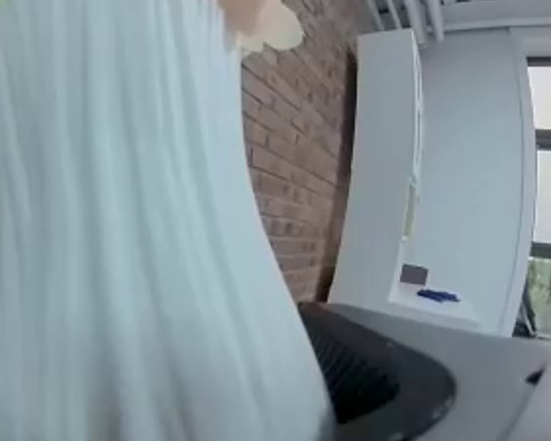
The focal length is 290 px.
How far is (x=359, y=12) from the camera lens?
159.4 cm

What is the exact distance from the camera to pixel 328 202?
1.323m

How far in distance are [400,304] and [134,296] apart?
52.80 inches

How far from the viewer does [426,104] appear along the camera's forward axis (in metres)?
2.223

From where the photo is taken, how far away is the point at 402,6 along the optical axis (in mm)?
1847

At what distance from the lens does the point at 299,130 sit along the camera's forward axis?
979 millimetres

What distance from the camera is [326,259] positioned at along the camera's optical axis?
1.422 metres

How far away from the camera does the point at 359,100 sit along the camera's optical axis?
1325 millimetres

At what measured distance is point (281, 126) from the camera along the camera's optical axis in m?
0.868

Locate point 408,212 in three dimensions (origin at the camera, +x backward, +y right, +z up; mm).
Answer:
(-1398, 595, 22)

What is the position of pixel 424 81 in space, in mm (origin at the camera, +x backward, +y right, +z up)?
(-2228, 1218, 996)

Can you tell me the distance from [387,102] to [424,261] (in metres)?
1.266

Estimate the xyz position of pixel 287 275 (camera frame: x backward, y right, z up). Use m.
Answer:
(-1.076, 0.043, -0.188)

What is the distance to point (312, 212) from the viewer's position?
3.857 feet

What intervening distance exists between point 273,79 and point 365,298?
3.059 ft

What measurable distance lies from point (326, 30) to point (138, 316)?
135.9cm
